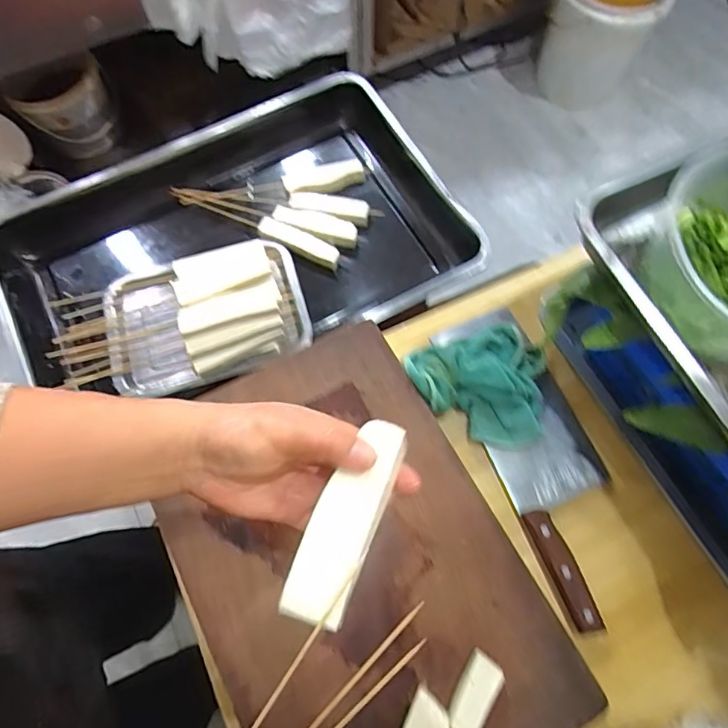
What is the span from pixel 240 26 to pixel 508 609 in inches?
49.15

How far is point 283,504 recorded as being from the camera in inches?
14.56

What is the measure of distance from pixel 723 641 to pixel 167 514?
1.903ft

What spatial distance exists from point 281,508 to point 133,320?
1.492 feet

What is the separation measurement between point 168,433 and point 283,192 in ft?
1.762

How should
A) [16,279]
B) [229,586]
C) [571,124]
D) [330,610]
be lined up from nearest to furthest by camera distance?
[330,610] → [229,586] → [16,279] → [571,124]

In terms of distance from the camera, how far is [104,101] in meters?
1.304

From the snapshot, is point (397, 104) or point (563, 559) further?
point (397, 104)

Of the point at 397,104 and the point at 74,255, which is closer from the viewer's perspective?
the point at 74,255

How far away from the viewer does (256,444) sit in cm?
33.0

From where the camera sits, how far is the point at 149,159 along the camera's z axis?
2.487 feet

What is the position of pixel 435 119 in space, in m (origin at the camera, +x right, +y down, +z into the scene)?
(0.239, -0.820, 1.739)

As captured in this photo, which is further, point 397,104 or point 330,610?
point 397,104

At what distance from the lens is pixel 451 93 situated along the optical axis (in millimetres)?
1713

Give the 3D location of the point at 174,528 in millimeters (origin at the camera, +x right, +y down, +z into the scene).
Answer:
(-194, 169, 531)

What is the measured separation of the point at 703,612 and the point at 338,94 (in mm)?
816

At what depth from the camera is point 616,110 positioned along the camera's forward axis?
5.141ft

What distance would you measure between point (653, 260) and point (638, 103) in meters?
1.420

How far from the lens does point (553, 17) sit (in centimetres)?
145.8

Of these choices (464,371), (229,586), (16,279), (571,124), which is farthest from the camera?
(571,124)

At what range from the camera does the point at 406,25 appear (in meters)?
1.622

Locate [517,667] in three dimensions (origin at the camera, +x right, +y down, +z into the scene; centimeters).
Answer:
(14.1, 27.9, 47.7)

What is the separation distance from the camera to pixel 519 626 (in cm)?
48.8
